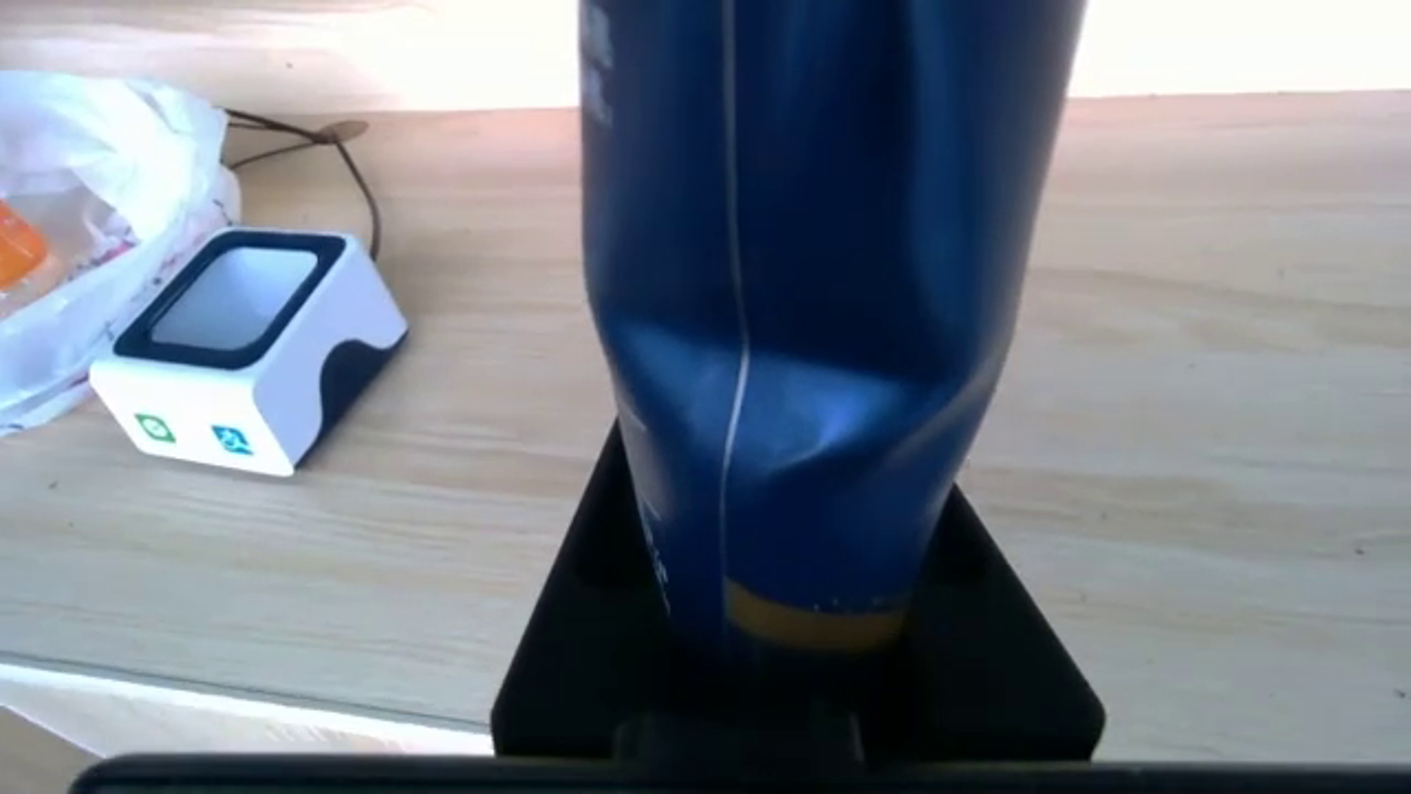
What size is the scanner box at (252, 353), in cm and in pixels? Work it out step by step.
True size ≈ 14.4 cm
Endpoints: (156, 455), (358, 243)
Size in pixels = √((358 - 156)² + (455 - 243)²) = 293 px
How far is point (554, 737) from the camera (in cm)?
6.7
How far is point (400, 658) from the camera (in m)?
0.283
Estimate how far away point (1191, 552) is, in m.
0.278
